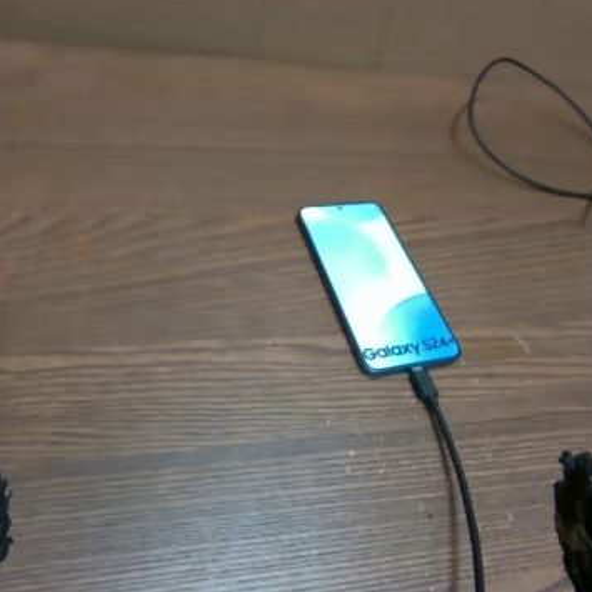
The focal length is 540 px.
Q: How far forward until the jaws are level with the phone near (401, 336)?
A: 0.253m in the pointing direction.
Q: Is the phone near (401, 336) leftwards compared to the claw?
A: nope
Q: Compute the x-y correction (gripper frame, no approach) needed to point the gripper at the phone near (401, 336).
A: It's 0.093m to the right and 0.118m down in the gripper's frame.
